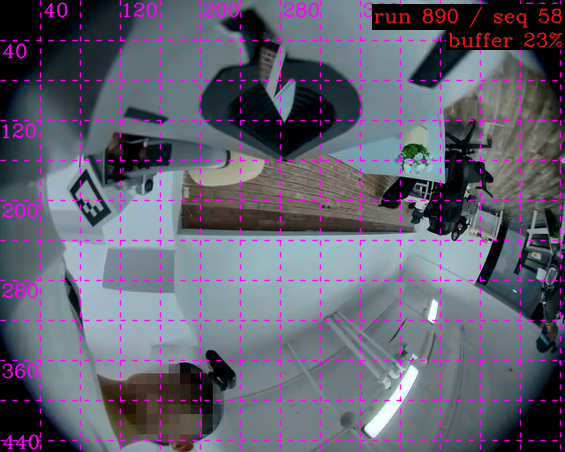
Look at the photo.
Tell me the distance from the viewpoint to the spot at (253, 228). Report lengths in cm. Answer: 92.8 centimetres
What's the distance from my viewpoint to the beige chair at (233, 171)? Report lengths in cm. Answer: 14.5 centimetres
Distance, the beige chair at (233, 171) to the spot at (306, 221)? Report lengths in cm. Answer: 101.9 centimetres
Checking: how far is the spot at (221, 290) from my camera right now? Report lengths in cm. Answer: 81.5 centimetres
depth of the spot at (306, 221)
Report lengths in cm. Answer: 113.0 centimetres
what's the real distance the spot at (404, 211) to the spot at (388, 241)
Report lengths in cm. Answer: 124.7 centimetres
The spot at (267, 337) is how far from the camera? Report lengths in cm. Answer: 125.7 centimetres
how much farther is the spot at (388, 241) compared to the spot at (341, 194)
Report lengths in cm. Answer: 66.7 centimetres
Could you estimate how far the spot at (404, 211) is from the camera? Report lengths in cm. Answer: 238.2 centimetres
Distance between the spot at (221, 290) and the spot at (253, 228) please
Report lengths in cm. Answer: 49.8 centimetres
